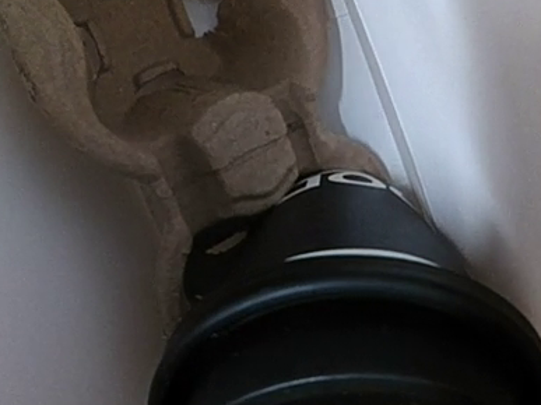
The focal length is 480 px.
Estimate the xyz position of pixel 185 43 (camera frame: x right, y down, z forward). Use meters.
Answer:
(-0.036, -0.064, 0.184)

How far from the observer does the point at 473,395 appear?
2.44 inches

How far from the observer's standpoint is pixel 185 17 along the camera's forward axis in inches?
7.16

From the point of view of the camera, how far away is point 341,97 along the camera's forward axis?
0.623ft

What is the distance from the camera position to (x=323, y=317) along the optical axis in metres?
0.072

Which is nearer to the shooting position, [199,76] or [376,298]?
[376,298]

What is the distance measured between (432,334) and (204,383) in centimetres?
3.8

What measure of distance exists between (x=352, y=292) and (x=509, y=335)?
0.029m

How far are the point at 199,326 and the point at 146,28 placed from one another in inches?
5.52

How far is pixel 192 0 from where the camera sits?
0.592 ft

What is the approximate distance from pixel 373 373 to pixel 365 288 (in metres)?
0.014

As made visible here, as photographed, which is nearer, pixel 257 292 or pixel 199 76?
pixel 257 292

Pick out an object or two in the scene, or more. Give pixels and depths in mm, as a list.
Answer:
- black plastic dome lid (352, 306): 73 mm
- moulded brown pulp cup carrier (143, 13): 177 mm

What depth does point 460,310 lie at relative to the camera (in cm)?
7.1

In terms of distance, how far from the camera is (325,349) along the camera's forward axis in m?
0.067

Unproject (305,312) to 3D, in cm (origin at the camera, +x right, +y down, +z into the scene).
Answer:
(0.5, 1.7, 7.4)

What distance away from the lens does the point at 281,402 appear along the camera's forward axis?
0.064m
